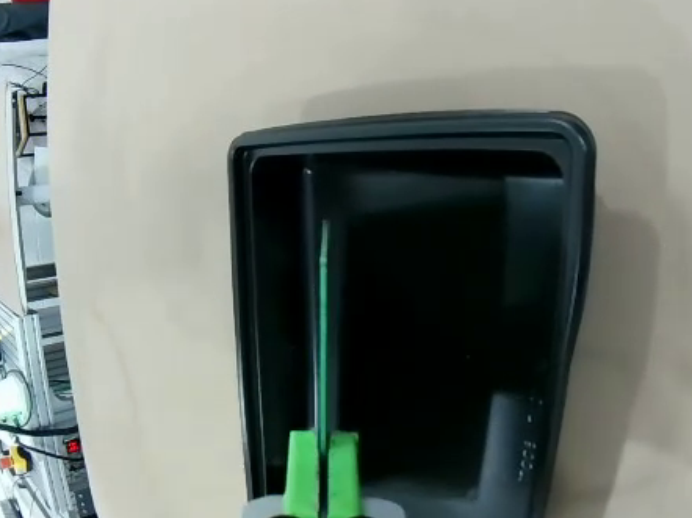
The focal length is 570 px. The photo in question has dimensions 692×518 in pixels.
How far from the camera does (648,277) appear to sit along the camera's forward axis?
0.445 feet

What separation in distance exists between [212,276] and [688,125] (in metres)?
0.23

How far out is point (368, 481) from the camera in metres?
0.21

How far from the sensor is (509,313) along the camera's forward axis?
0.525ft

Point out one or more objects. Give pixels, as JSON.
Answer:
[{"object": "BCB", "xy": [326, 316]}]

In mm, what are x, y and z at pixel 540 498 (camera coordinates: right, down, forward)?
(51, 61, 132)

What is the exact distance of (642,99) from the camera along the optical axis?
13.1cm

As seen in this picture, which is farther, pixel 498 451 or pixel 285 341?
pixel 285 341

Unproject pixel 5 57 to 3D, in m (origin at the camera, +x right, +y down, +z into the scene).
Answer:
(-1.826, -1.148, 2.560)

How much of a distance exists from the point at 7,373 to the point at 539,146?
1742 mm

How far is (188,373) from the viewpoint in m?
0.32

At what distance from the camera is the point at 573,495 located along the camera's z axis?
0.15 m

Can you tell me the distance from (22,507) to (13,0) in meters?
2.27

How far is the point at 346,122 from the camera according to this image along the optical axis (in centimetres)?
16.1

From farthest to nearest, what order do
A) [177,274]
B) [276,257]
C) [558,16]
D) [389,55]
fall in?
[177,274] → [276,257] → [389,55] → [558,16]

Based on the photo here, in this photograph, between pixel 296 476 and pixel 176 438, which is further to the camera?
pixel 176 438

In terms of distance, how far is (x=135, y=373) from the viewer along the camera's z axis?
37.6 cm

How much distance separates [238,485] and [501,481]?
0.17m
